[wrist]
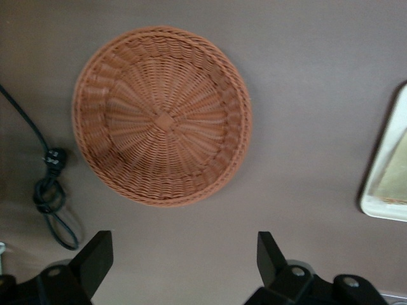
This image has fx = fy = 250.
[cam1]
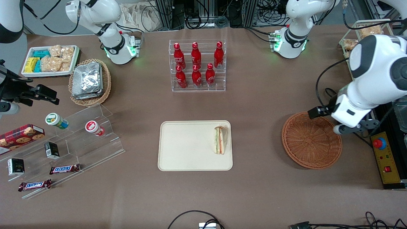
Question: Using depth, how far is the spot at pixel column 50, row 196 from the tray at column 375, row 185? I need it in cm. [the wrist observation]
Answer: 63.9 centimeters.

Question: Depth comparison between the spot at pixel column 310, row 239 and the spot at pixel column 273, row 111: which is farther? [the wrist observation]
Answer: The spot at pixel column 310, row 239.

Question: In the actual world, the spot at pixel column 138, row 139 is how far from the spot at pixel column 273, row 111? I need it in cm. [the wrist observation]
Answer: 24.8 centimeters.

